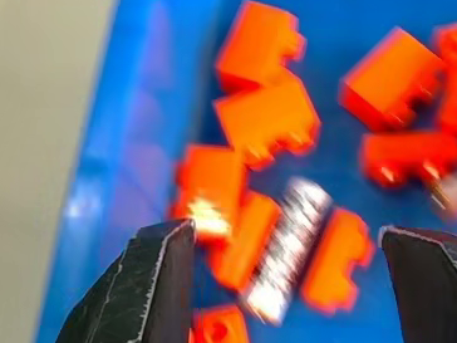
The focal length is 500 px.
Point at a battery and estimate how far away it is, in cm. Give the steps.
Location: (268, 295)
Edges: (259, 317), (314, 183)
Apparent size = √((314 − 259)² + (317 − 183)²) = 145 px
True size ≈ 4.5 cm
Distance = focal length × true size / apparent size = 500 × 4.5 / 145 = 15.5 cm
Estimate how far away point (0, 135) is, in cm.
18.0
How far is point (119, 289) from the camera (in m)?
0.071
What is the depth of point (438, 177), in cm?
15.7
